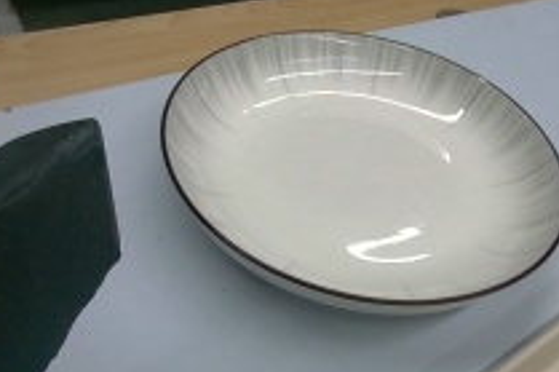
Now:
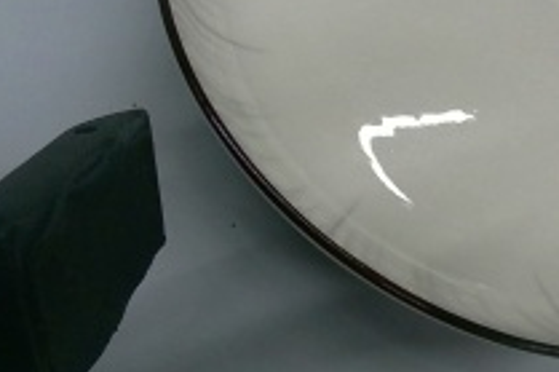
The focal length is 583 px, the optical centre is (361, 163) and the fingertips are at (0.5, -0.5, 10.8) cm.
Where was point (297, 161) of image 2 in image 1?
[258, 245]
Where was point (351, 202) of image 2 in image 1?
[293, 261]
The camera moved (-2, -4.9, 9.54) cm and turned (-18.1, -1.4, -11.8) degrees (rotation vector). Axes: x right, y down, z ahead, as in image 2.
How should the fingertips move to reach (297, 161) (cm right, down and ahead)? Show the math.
In image 1: (258, 245)
Lens distortion: small
With the camera's turn undone = (258, 245) rotated by (18.1, 1.4, 11.8) degrees = (276, 39)
Disparity in y = 39 - 161 = -122 px
Pixels from centre = 39 - 163 = -124 px
Depth = (focal length × move down - pixels from centre × move ahead) / disparity = (583 × (-4.9) - (-124) × 9.54) / (-122) = (-2856.7 - (-1182.96)) / (-122) = -1673.74 / (-122) = 13.7 cm
Right of the camera = (x - centre x) × depth / focal length = (297 - 361) × 13.7 / 583 = -1.5 cm
Down from the camera = (y - centre y) × depth / focal length = (161 - 163) × 13.7 / 583 = 0.0 cm
From the fingertips = (right, down, depth) - fingertips = (-1.5, 0.0, 13.7) - (0.5, -0.5, 10.8) = (-2.0, 0.5, 2.9) cm
If I closed now, would that point be between the fingertips? no
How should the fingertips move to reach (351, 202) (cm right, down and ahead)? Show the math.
In image 1: (293, 261)
Lens distortion: small
With the camera's turn undone = (293, 261) rotated by (18.1, 1.4, 11.8) degrees = (308, 62)
Disparity in y = 62 - 202 = -140 px
Pixels from centre = 62 - 163 = -101 px
Depth = (focal length × move down - pixels from centre × move ahead) / disparity = (583 × (-4.9) - (-101) × 9.54) / (-140) = (-2856.7 - (-963.54)) / (-140) = -1893.16 / (-140) = 13.5 cm
Right of the camera = (x - centre x) × depth / focal length = (351 - 361) × 13.5 / 583 = -0.2 cm
Down from the camera = (y - centre y) × depth / focal length = (202 - 163) × 13.5 / 583 = 0.9 cm
From the fingertips = (right, down, depth) - fingertips = (-0.2, 0.9, 13.5) - (0.5, -0.5, 10.8) = (-0.7, 1.4, 2.7) cm
If I closed now, would that point be between the fingertips? no
